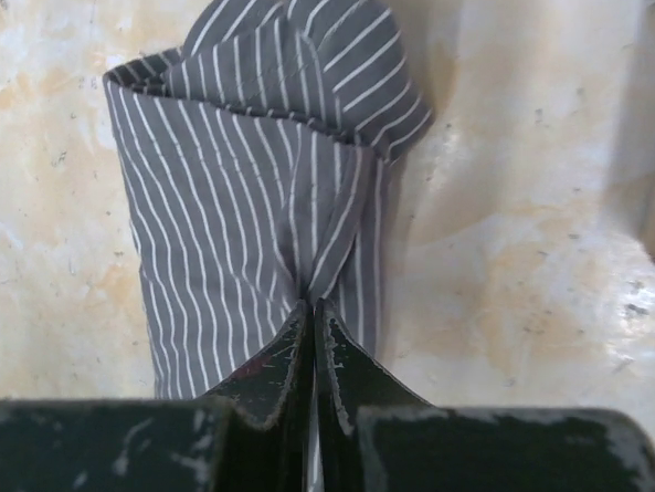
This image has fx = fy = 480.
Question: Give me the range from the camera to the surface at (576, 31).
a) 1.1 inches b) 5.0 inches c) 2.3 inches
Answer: b

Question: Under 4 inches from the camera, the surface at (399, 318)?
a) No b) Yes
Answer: a

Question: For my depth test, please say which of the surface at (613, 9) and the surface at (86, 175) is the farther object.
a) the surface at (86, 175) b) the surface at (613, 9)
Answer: a

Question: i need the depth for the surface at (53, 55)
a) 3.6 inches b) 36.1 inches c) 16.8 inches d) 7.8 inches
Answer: d

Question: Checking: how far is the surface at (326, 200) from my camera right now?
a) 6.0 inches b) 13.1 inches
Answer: a

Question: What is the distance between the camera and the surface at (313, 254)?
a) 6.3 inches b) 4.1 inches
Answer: a

